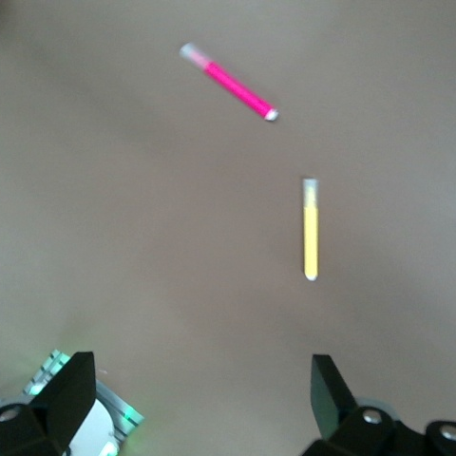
how far till the fingertips are even with the magenta pen at <189, 52>
Report lengths in cm.
Roughly 29.8 centimeters ahead of the tips.
Is the yellow pen at <310, 184> beyond where the jaws end up after a 20 centimeters advance along their pointing direction?
yes
how far is the magenta pen at <189, 52> off the gripper line vertically in the hand cam
Report lengths in cm.
Jog 23.6 centimeters up.
Calculate the end-effector-frame translation, excluding approach, that aligns the gripper with the yellow pen at <310, 184>. Report lengths in cm.
Translate 11.0 centimeters to the right and 8.1 centimeters up.
